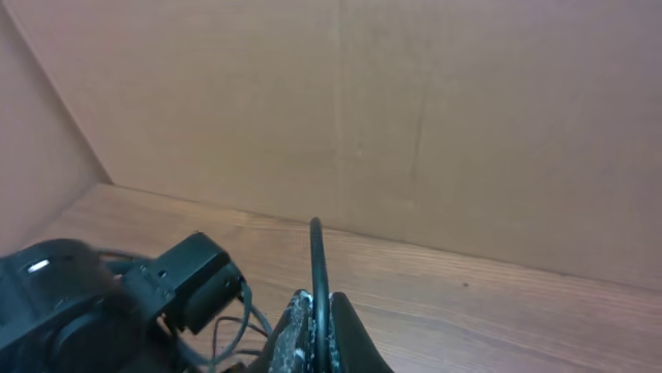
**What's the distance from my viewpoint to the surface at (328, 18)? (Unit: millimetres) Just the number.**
464

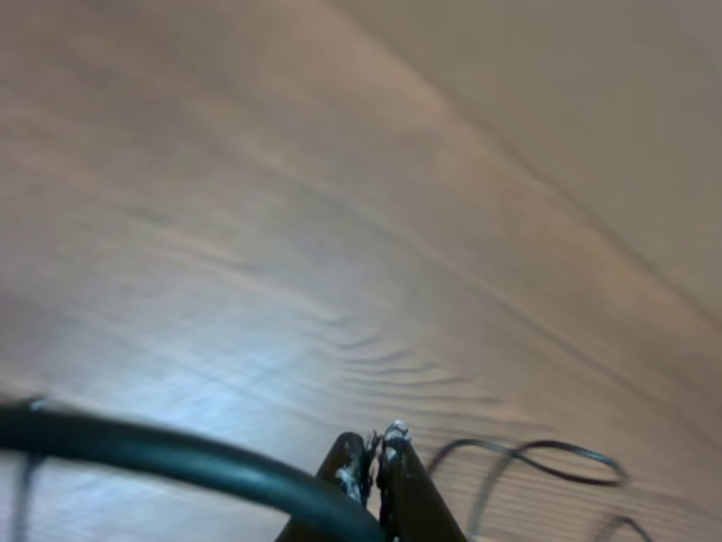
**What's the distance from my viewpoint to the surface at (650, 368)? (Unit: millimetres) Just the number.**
654

